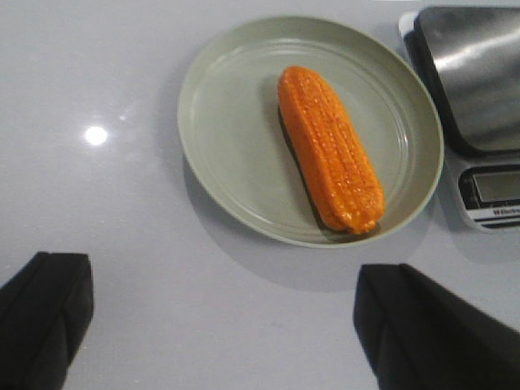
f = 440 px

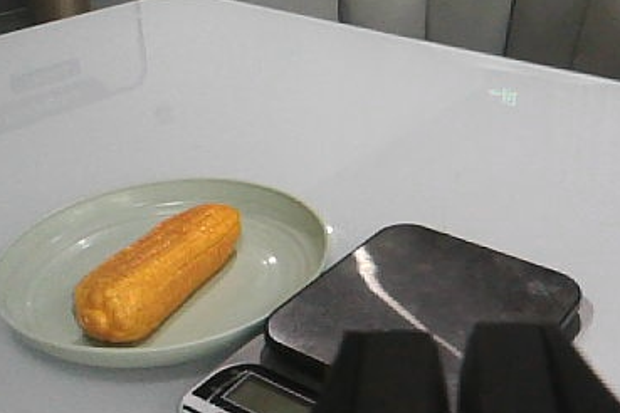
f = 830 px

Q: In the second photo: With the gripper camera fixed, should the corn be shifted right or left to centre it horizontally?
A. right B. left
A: A.
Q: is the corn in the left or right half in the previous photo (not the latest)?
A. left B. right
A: B.
